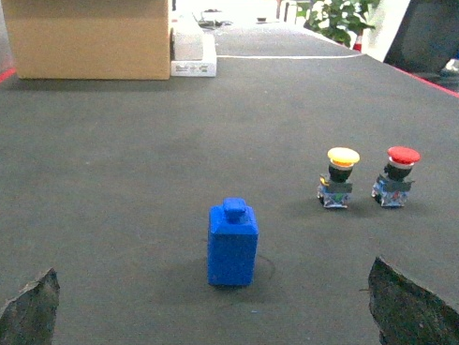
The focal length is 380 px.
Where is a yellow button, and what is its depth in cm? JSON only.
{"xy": [343, 157], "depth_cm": 48.5}
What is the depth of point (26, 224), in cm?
49.8
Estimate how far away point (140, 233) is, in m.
0.48
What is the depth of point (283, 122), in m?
0.83
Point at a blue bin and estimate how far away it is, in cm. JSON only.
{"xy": [232, 224], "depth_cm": 36.6}
